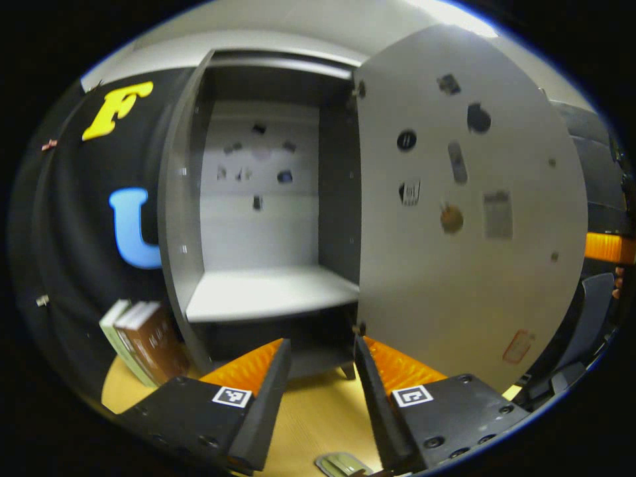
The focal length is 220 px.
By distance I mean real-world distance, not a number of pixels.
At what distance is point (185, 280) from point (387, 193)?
1.301ft

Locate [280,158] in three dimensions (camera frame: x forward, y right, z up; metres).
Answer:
(0.604, -0.116, 0.282)

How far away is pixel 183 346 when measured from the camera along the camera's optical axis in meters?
0.495

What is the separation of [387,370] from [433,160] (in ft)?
0.874

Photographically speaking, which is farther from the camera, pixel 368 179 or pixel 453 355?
pixel 368 179

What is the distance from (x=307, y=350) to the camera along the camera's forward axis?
0.439 meters

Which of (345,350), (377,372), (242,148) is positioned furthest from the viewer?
(242,148)

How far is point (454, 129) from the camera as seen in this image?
0.186m

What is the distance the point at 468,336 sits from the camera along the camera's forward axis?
7.43 inches

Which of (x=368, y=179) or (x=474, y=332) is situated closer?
(x=474, y=332)

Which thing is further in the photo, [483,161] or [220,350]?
[220,350]

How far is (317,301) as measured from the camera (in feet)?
1.263

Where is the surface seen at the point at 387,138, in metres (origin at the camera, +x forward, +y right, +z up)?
(0.303, 0.115, 0.189)

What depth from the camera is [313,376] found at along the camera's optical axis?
45.5cm

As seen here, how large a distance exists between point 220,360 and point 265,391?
1.351 ft

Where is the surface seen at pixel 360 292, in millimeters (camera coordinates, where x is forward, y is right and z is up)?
(417, 87, -126)

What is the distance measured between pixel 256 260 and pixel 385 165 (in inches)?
18.28

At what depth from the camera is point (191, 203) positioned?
423 mm

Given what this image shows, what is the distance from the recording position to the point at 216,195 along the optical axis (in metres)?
0.545

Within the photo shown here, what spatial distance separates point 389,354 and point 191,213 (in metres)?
0.477

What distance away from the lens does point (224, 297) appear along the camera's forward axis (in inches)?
14.84

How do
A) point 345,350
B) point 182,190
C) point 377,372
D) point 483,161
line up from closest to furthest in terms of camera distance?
point 377,372 < point 483,161 < point 182,190 < point 345,350

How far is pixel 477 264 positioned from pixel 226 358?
1.643 ft
